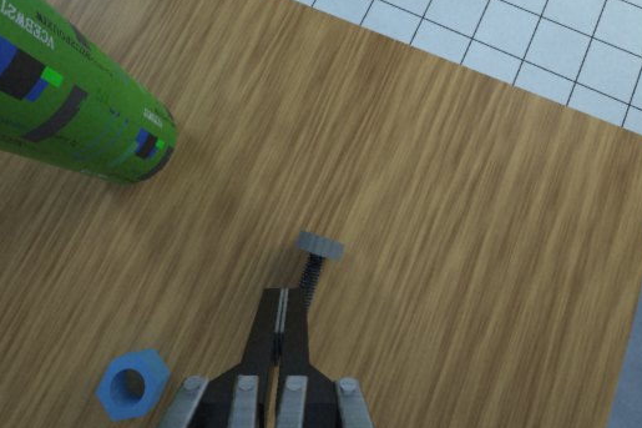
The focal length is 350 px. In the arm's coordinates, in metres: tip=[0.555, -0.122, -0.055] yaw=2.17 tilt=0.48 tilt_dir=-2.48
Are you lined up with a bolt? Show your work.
Bolt: at (314, 262)
Going straight down, the gripper lands at: (292, 291)
Offset right in the picture ≈ 0.012 m
Offset up in the picture ≈ 0.016 m
Picture right, in the arm's axes = (cos(yaw), sin(yaw)) = (cos(2.17), sin(2.17)) = (-0.564, 0.826)
Picture up, in the arm's axes = (-sin(yaw), cos(yaw)) = (-0.826, -0.564)
Move = offset right × picture right + offset up × picture up = 0.012 × (-0.564, 0.826) + 0.016 × (-0.826, -0.564) = (-0.020, 0.001) m
Goal = tip + move = (0.555, -0.122) + (-0.020, 0.001) = (0.535, -0.121) m
Distance to move = √((-0.020)² + 0.001²) = 0.02002 m
Lined up (within 0.02 m)? 0.02002 ≥ 0.02, so no
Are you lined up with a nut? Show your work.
Nut: at (119, 391)
Going straight down, the gripper lands at: (292, 291)
Offset right in the picture ≈ -0.083 m
Offset up in the picture ≈ -0.047 m
Picture right, in the arm's axes = (cos(yaw), sin(yaw)) = (cos(2.17), sin(2.17)) = (-0.564, 0.826)
Picture up, in the arm's axes = (-sin(yaw), cos(yaw)) = (-0.826, -0.564)
Move = offset right × picture right + offset up × picture up = -0.083 × (-0.564, 0.826) + (-0.047) × (-0.826, -0.564) = (0.086, -0.042) m
Goal = tip + move = (0.555, -0.122) + (0.086, -0.042) = (0.641, -0.164) m
Distance to move = √(0.086² + (-0.042)²) = 0.096 m
Lined up (within 0.02 m)? 0.096 ≥ 0.02, so no
